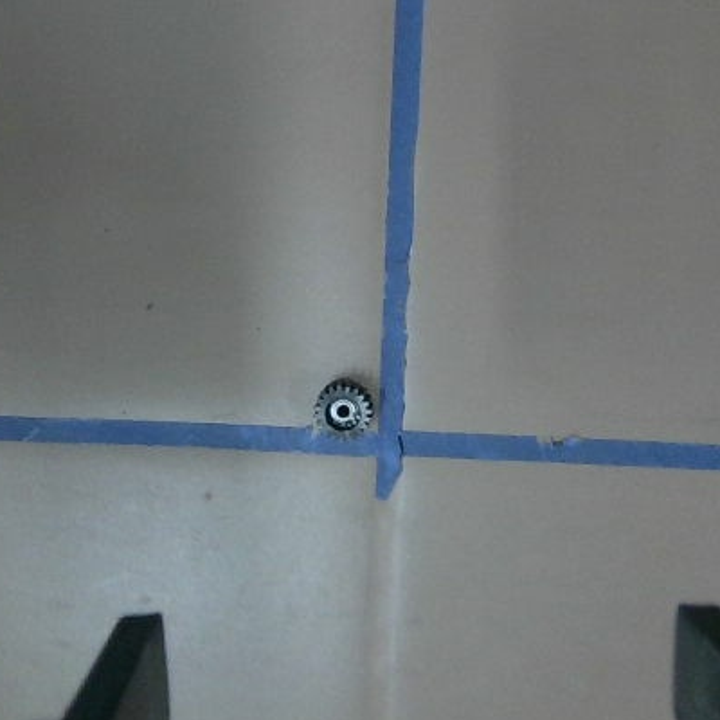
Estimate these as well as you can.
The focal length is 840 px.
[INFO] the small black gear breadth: 2.2 cm
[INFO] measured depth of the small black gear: 31.6 cm
